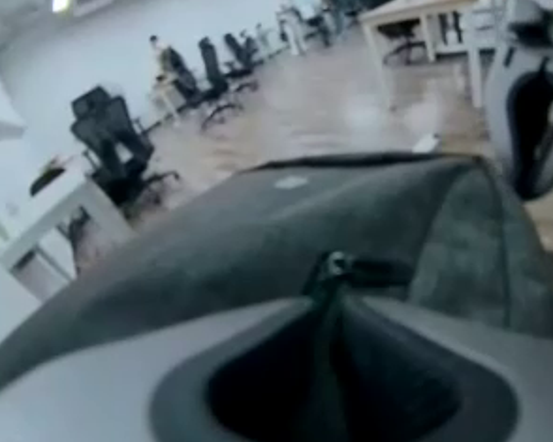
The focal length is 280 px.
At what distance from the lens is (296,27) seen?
4.86 metres

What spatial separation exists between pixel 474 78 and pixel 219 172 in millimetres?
2175

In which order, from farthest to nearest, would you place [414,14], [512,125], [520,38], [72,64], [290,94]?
[72,64]
[290,94]
[414,14]
[512,125]
[520,38]

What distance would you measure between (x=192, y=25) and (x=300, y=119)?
397.2cm

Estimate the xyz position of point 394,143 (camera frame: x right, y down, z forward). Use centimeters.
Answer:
(76.8, -49.3, 169.6)

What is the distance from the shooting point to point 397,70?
101.38 inches

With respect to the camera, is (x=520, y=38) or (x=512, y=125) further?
(x=512, y=125)

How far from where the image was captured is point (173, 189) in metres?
2.73

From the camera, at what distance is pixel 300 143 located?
229.2cm

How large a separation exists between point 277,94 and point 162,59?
2.64 meters

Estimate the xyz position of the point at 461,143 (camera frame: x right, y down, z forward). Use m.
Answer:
(1.086, -0.424, 1.397)

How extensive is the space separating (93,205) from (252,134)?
1.98m

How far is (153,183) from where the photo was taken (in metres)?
3.07

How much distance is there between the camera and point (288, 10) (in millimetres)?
4732

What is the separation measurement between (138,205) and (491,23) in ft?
13.34

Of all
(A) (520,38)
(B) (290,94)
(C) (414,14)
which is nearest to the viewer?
(A) (520,38)

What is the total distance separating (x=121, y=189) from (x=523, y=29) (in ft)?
10.13

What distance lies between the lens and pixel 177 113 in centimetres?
501.4

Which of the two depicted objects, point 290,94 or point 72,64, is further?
point 72,64

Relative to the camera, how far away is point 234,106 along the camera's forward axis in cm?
382.6

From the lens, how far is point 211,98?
12.380 feet

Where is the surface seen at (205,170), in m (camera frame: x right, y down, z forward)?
(-0.690, -0.476, 2.722)
